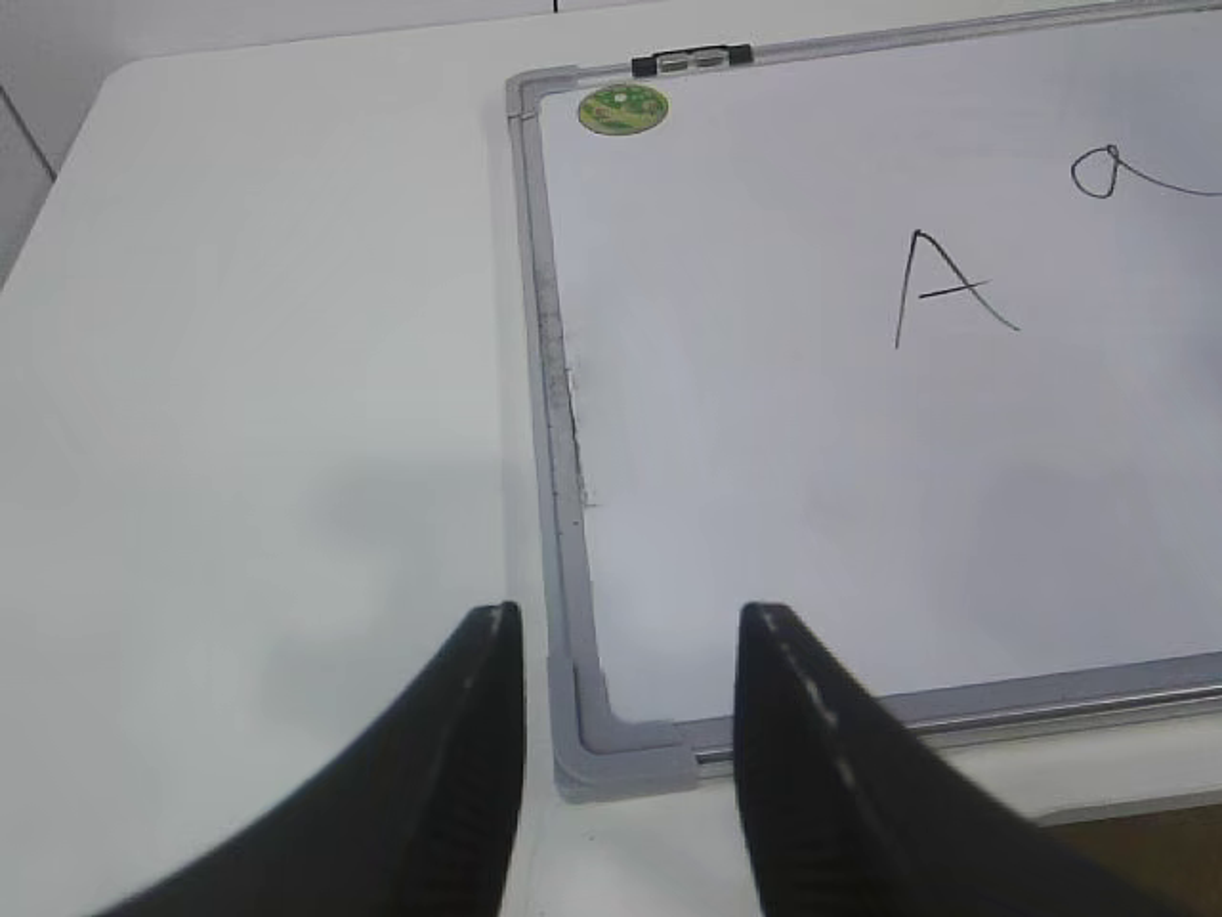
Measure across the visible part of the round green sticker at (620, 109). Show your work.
Physical size ≈ 5.3 cm
Edges: (579, 109), (667, 109)
Size in the image = 667 - 579 = 88 px
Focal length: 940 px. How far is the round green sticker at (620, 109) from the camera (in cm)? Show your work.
Distance from the camera = focal length · physical size / size in the image = 940 · 5.3 / 88 = 56.6 cm
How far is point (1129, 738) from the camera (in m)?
0.313
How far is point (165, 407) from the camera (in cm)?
44.2
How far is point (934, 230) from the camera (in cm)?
47.4
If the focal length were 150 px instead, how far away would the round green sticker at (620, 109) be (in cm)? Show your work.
Distance from the camera = focal length · physical size / size in the image = 150 · 5.3 / 88 = 9.0 cm
